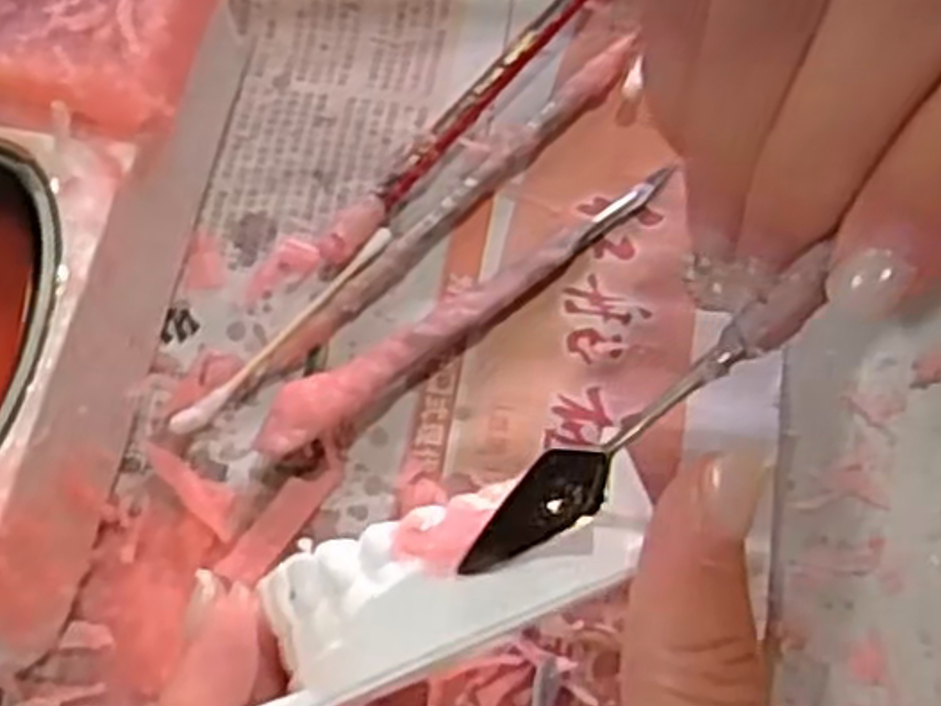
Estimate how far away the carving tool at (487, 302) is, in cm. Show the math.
Edge pixels: (267, 413), (668, 182)
Real span parallel to the image plane ≈ 11.9 cm
Apparent span = sqrt((668 - 267)^2 + (413 - 182)^2) = 463 px
Focal length ≈ 1220 px
Distance from the camera = focal length * real span / apparent span = 1220 * 11.9 / 463 = 31.4 cm
